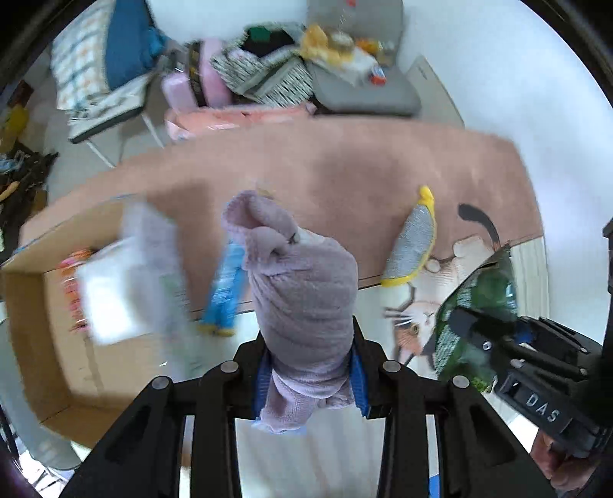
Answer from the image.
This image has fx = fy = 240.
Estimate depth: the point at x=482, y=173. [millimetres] Looks like 315 mm.
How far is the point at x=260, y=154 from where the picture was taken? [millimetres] Looks like 268 mm.
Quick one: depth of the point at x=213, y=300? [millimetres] It's about 243 mm away.
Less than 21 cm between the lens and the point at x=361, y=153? No.
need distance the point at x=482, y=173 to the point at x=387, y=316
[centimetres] Looks like 31.5 cm.
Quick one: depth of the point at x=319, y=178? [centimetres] That's 27.4 cm.
